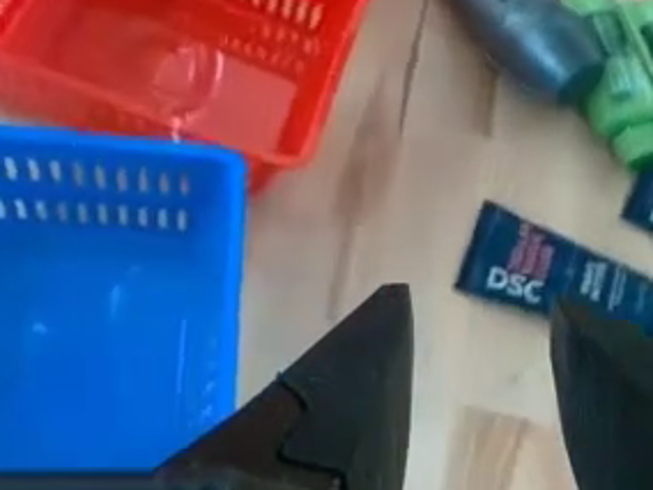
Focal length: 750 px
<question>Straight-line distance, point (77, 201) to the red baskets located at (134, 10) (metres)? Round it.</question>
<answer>0.11 metres</answer>
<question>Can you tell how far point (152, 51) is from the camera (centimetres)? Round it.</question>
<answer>33 centimetres</answer>
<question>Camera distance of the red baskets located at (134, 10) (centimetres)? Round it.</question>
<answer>34 centimetres</answer>
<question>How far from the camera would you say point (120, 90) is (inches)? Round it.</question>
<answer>13 inches</answer>
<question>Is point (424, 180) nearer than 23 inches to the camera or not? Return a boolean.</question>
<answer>True</answer>
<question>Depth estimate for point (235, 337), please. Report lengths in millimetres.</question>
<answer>237 millimetres</answer>
